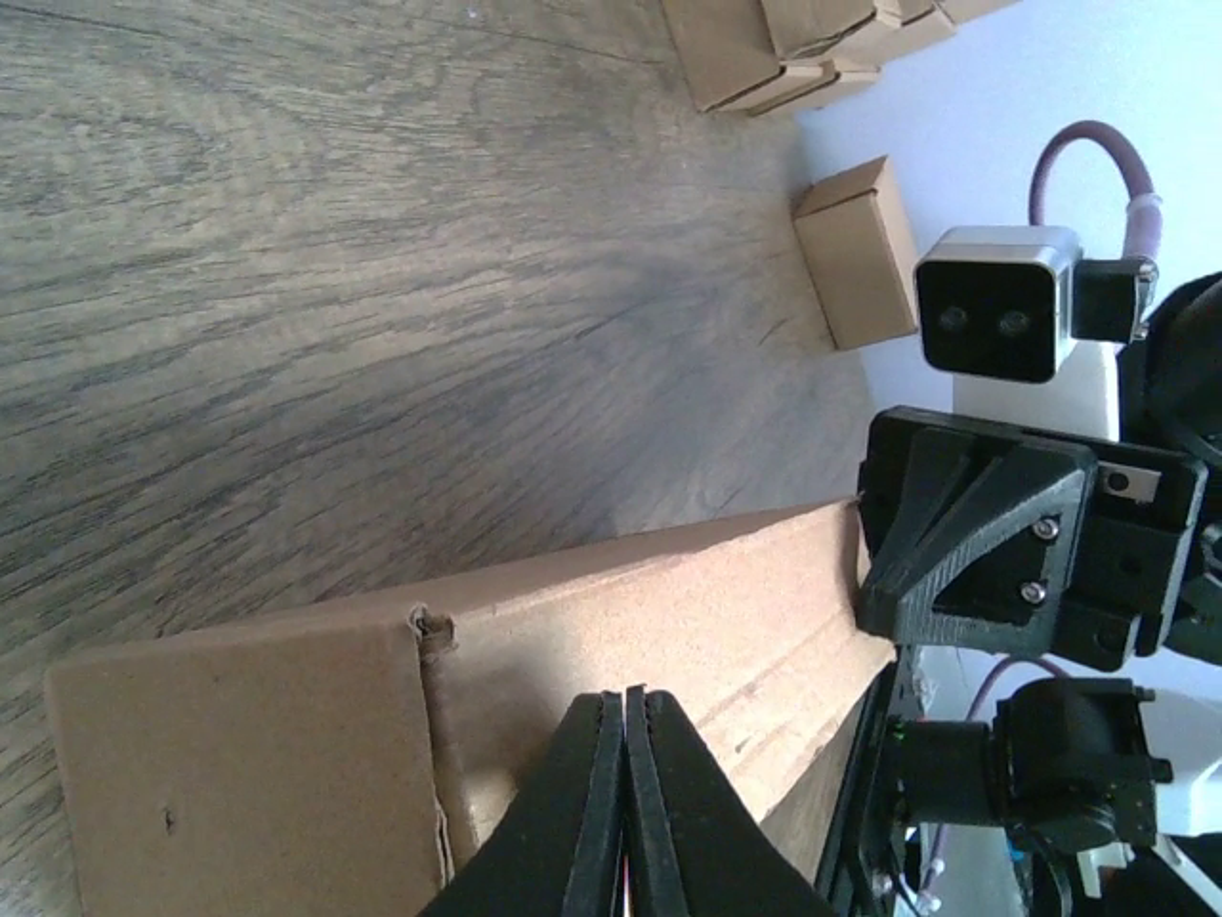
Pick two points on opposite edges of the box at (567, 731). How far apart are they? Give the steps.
Actual size ≈ 17.5 cm
Edges: (69, 818), (870, 679)
Size in the image = sqrt((870 - 69)^2 + (818 - 679)^2) = 813 px
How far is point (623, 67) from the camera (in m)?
0.356
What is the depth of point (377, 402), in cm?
19.6
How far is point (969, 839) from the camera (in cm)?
67.8
